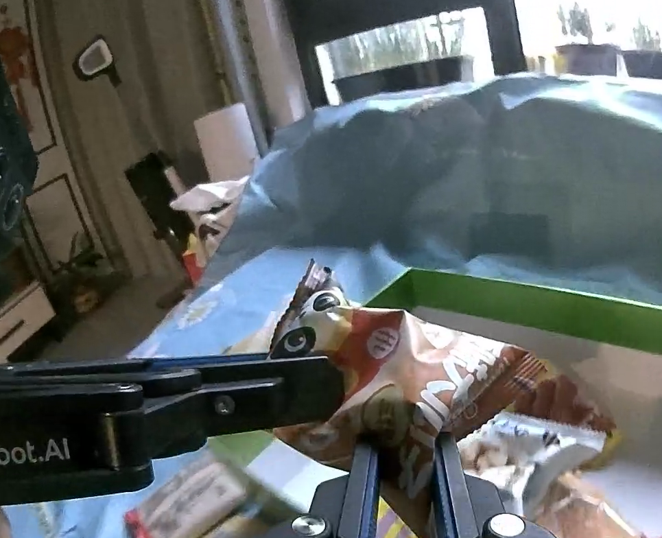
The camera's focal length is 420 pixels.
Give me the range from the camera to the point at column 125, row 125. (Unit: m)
Maybe 1.610 m.
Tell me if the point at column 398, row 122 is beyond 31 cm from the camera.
yes
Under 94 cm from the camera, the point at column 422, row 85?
no
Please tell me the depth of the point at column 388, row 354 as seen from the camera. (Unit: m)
The depth is 0.117 m.
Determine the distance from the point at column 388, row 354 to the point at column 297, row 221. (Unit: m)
approx 0.604 m
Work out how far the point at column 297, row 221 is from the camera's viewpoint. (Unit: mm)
It's about 708 mm away.
